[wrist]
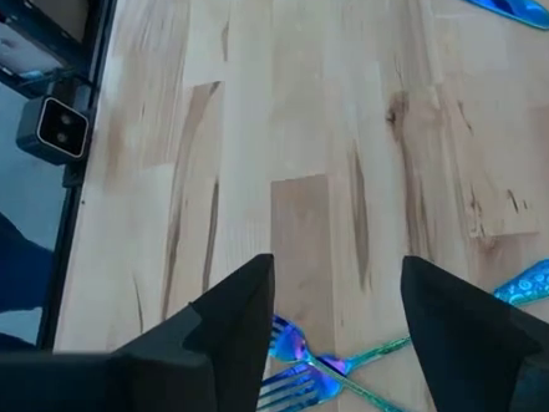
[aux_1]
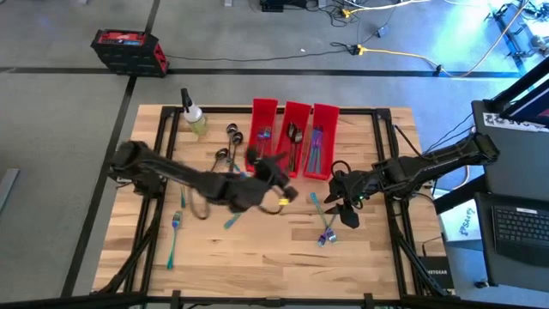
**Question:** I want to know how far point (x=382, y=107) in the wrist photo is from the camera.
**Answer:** approx. 28.6 centimeters

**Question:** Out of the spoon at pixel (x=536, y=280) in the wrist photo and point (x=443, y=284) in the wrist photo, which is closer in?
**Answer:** point (x=443, y=284) in the wrist photo

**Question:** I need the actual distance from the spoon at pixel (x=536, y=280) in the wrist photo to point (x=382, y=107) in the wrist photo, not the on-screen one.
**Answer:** approx. 15.0 centimeters

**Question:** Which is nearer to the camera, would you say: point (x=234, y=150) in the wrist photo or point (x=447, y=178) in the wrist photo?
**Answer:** point (x=447, y=178) in the wrist photo

